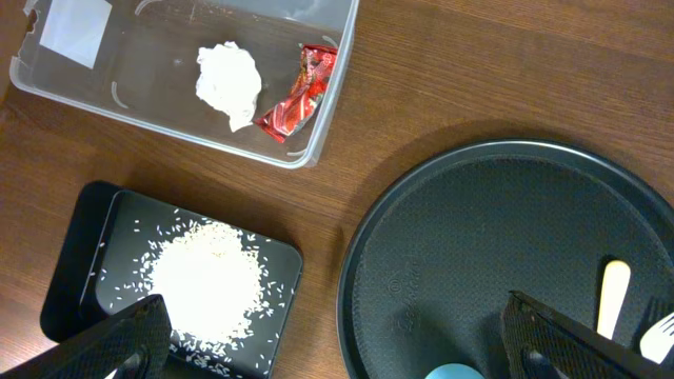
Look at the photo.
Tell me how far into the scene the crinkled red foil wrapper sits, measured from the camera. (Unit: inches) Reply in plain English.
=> From where the picture was taken, the crinkled red foil wrapper is about 15 in away.
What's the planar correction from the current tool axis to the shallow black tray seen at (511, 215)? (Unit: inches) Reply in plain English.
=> To line the gripper up with the shallow black tray seen at (511, 215) in its own frame, it should move 7 in to the right and 4 in down.
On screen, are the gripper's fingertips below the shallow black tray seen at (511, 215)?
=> Yes.
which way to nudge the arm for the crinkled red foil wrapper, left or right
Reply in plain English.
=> Compared with the jaws, the crinkled red foil wrapper is off to the left.
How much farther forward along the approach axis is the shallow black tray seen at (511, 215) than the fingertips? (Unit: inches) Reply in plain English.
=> The approach-axis offset between the TCP and the shallow black tray seen at (511, 215) is 10 in.
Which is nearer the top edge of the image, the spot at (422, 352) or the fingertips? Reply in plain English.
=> The fingertips are closer to the top edge than the spot at (422, 352).
